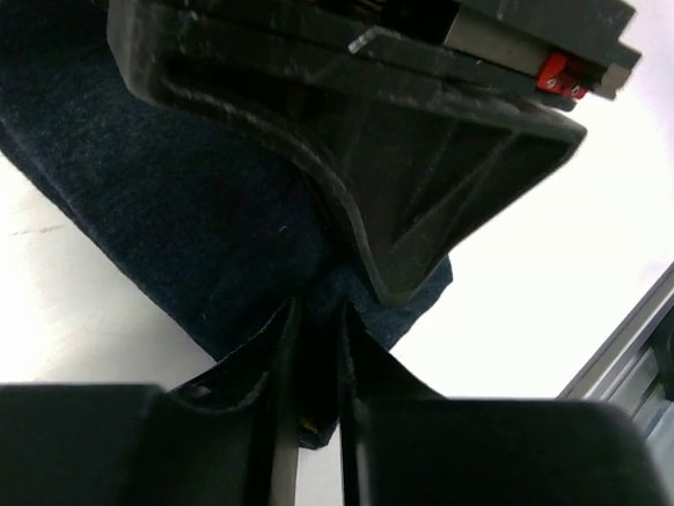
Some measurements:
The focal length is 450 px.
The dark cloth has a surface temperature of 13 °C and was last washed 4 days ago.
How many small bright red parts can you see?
I can see one small bright red part.
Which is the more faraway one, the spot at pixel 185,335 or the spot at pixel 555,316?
the spot at pixel 555,316
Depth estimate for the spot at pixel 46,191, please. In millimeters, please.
124 millimeters
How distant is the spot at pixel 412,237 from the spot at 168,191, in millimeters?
74 millimeters
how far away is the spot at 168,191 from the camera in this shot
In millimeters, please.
136 millimeters
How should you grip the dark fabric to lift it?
Pinch a fold firmly, then lift slowly.
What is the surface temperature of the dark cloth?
The dark cloth's surface temperature is 13 °C.
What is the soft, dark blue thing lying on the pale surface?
It is a piece of dark blue fabric, perhaps a garment or a cloth.
